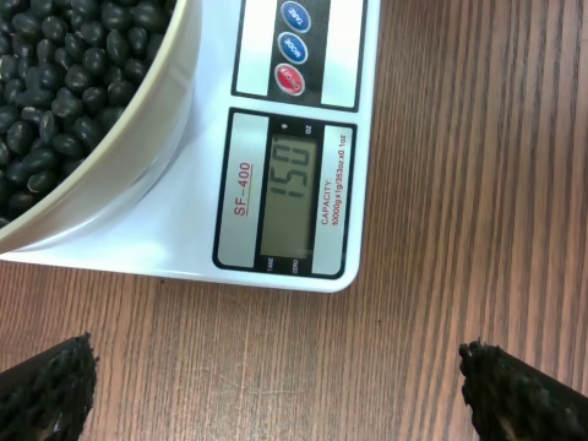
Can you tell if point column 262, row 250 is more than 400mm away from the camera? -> no
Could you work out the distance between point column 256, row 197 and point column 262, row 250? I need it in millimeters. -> about 22mm
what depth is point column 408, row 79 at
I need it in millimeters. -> about 191mm
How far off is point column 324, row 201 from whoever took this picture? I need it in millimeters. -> about 171mm
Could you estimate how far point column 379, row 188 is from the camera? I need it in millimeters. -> about 187mm
